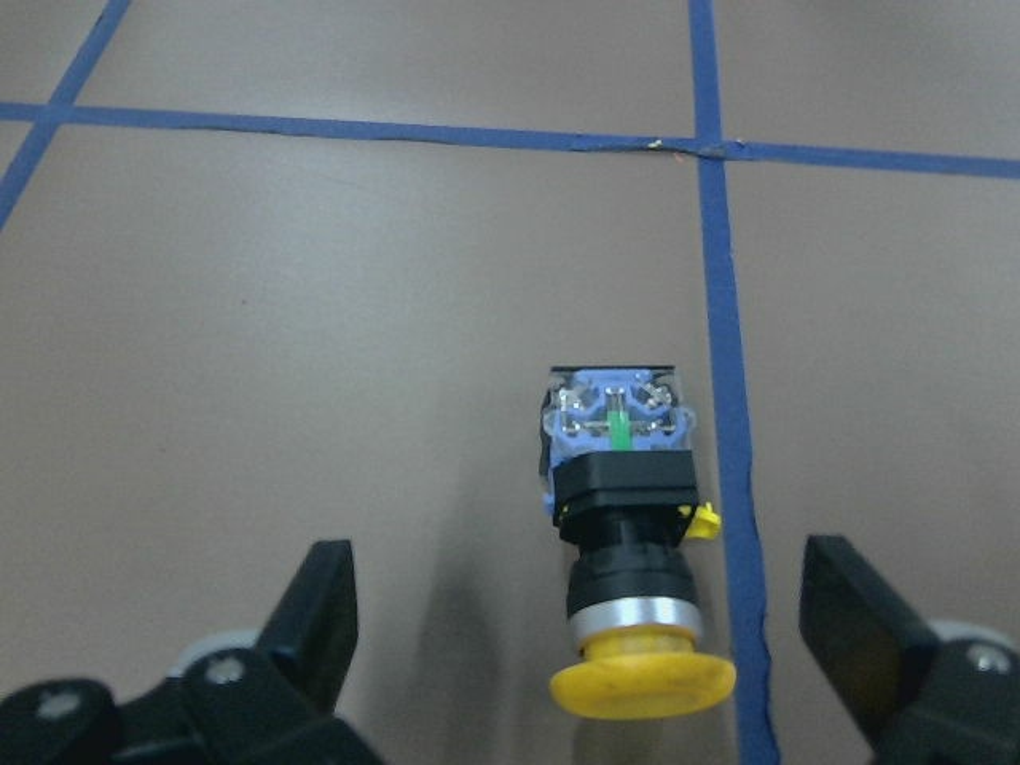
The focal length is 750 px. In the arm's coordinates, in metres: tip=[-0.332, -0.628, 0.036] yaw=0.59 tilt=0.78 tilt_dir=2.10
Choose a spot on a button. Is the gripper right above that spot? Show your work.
Button: pixel (623, 512)
Going straight down, the gripper lands at: (574, 570)
Offset right in the picture ≈ 0.011 m
Offset up in the picture ≈ 0.013 m
Picture right, in the arm's axes = (cos(yaw), sin(yaw)) = (cos(0.59), sin(0.59)) = (0.831, 0.556)
Picture up, in the arm's axes = (-sin(yaw), cos(yaw)) = (-0.556, 0.831)
Move = offset right * picture right + offset up * picture up = 0.011 * (0.831, 0.556) + 0.013 * (-0.556, 0.831) = (0.002, 0.017) m
Goal = tip + move = (-0.332, -0.628) + (0.002, 0.017) = (-0.330, -0.611) m
Length of the move = sqrt(0.002^2 + 0.017^2) = 0.017 m
Lined up (within 0.02 m)? 0.017 < 0.02, so yes
